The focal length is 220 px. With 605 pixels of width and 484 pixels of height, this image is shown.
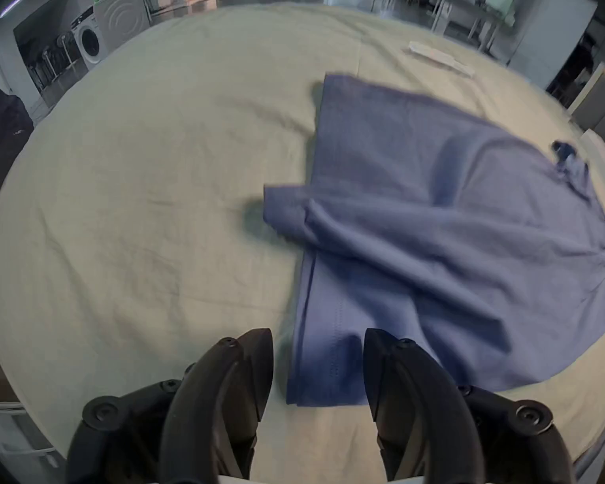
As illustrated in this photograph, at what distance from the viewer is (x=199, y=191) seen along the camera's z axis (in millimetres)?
165

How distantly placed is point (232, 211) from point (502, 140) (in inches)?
14.08

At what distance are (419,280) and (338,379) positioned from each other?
0.267 feet

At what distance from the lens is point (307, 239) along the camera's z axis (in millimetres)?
143

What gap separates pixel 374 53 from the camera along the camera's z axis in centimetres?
27.8

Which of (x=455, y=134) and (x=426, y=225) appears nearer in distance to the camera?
(x=426, y=225)

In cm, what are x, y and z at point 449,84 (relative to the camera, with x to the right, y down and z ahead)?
(24.0, -26.3, 25.6)

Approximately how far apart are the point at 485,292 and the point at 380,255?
0.328 ft

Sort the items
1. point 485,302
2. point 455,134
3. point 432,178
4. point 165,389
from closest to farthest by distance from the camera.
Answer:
point 165,389, point 485,302, point 432,178, point 455,134

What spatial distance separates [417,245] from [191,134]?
225 millimetres

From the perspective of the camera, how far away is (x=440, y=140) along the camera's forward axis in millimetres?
193

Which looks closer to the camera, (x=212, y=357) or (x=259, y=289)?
(x=212, y=357)

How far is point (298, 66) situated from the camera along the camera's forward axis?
24.4 centimetres

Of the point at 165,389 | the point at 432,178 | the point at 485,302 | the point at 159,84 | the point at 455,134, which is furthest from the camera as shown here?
the point at 159,84

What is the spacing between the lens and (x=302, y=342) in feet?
0.41

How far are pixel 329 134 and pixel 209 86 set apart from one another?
0.596ft

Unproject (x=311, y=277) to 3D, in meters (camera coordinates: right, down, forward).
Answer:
(0.005, 0.022, 0.139)

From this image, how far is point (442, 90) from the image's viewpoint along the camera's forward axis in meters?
0.24

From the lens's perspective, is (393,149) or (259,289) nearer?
(259,289)

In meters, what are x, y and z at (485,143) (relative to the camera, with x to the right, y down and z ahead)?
(0.228, -0.124, 0.200)

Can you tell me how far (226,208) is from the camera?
0.16 meters

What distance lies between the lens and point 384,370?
0.275 ft

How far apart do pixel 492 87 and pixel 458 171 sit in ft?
1.29
